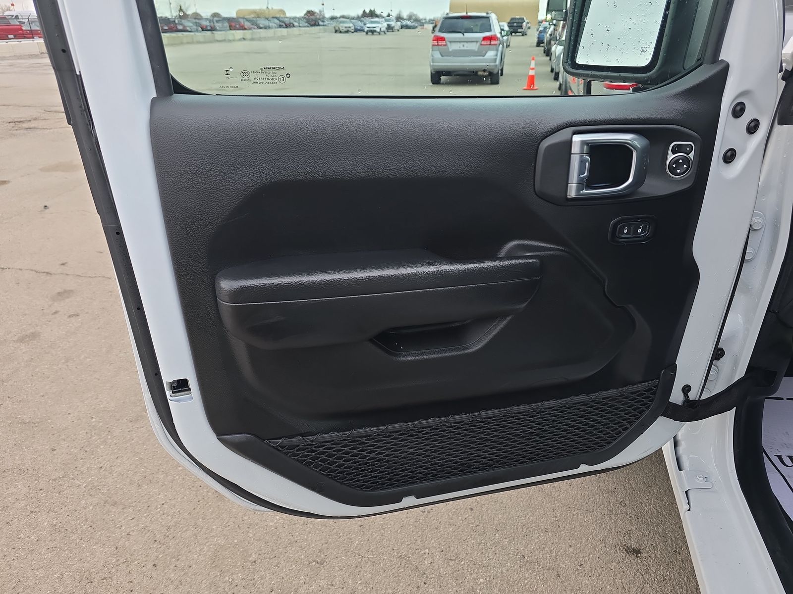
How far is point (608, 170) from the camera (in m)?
0.70
